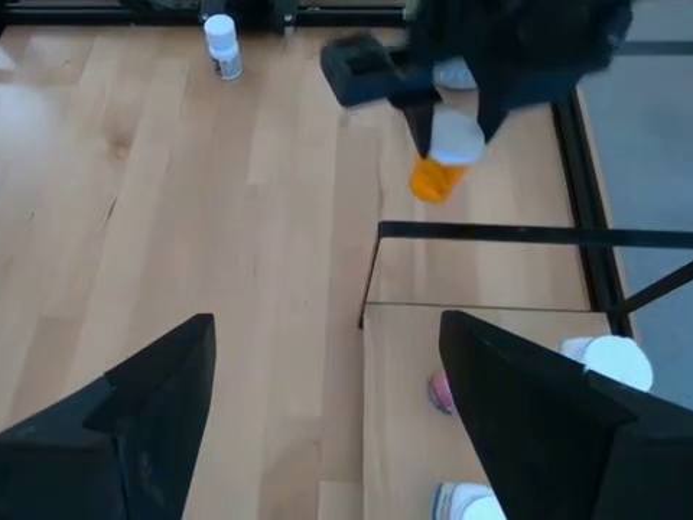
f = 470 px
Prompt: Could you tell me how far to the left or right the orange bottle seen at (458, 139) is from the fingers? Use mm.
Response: Right 115 millimeters.

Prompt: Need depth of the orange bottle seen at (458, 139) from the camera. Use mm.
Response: 346 millimeters.

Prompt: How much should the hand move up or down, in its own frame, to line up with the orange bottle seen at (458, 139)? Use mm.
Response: Up 17 millimeters.

